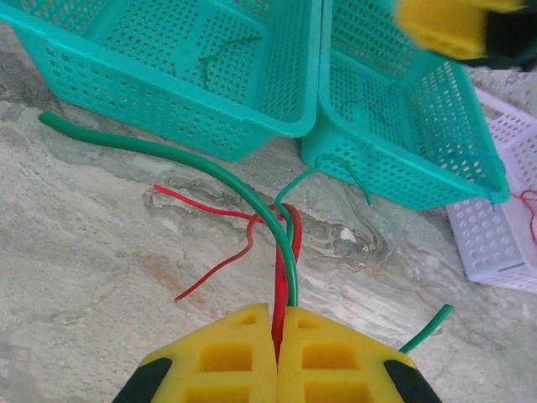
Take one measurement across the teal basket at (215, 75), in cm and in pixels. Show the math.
Real span ≈ 23.8 cm
Edge pixels: (46, 80), (317, 80)
Span in the image = 317 - 46 = 271 px
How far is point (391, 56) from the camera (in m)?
0.577
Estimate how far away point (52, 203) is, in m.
0.264
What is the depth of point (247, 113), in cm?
25.6
